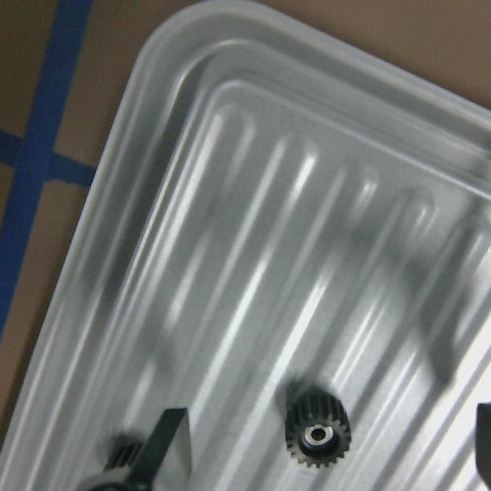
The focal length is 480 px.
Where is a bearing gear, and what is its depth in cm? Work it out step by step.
Location: (318, 434)
Edges: (318, 391), (318, 466)
Apparent size = 466 - 391 = 75 px
True size ≈ 2.4 cm
Distance from the camera = focal length · true size / apparent size = 480 · 2.4 / 75 = 15.4 cm
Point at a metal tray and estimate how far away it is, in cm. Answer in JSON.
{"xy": [305, 215], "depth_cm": 15.0}
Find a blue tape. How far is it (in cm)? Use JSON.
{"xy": [61, 53], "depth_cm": 14.3}
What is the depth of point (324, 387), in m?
0.163
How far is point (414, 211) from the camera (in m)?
0.148
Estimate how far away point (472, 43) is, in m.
0.138
